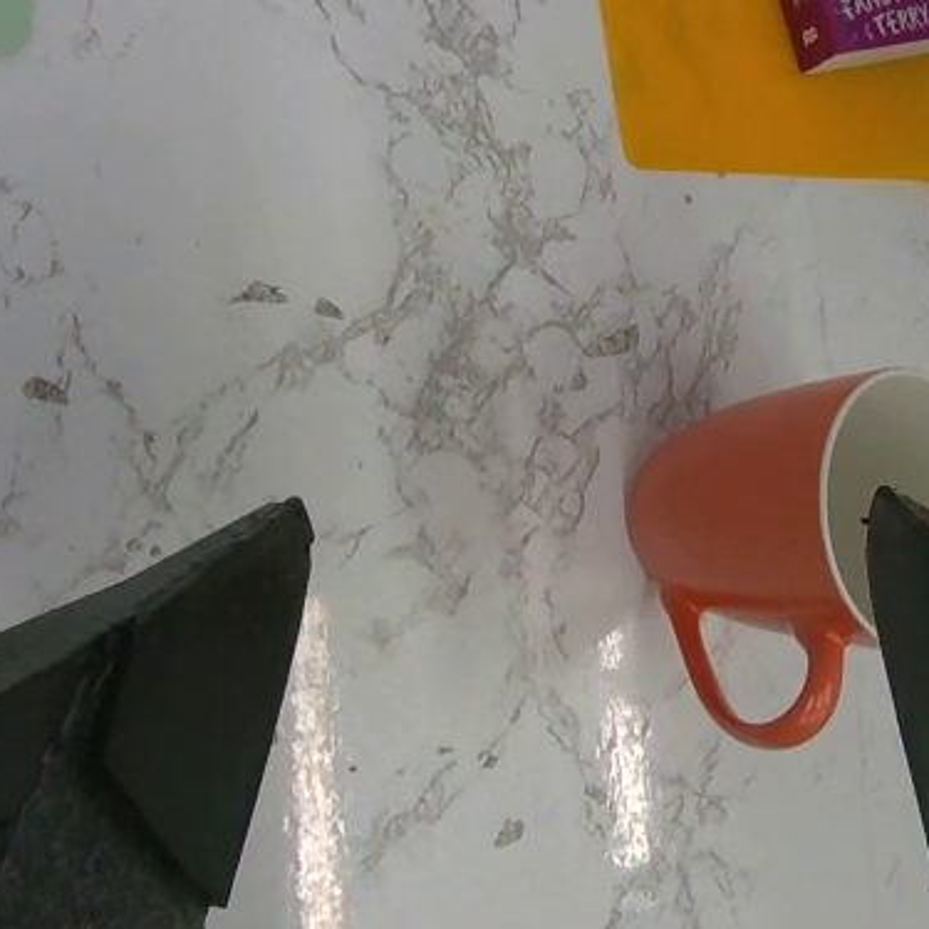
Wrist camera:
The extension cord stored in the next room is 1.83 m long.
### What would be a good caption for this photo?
A tipped-over mug waits within a gripper's reach on a marbled surface.

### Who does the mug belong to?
I can't tell who owns it from the photo.

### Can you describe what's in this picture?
An orange-red mug with a pale inside lies on its side on a white marble-patterned surface between dark gripper fingers, with part of a purple book on a yellow-orange mat at the top right.

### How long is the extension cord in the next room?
1.83 m

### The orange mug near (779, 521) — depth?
roughly 27.1 cm

